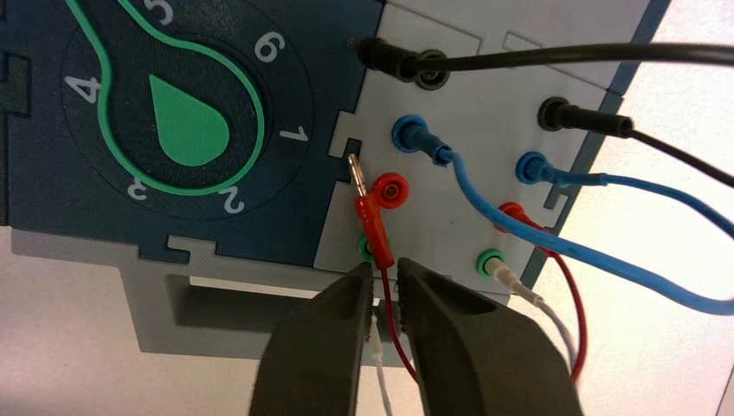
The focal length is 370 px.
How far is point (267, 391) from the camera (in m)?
0.069
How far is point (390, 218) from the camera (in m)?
0.146
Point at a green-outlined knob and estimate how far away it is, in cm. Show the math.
Position in the image: (186, 120)
Edges: (97, 107), (243, 69)
Span in the image = √((243 - 97)² + (107 - 69)²) = 151 px
Actual span ≈ 3.7 cm
Depth = focal length × actual span / span in the image = 370 × 3.7 / 151 = 9.1 cm
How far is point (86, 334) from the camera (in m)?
0.224
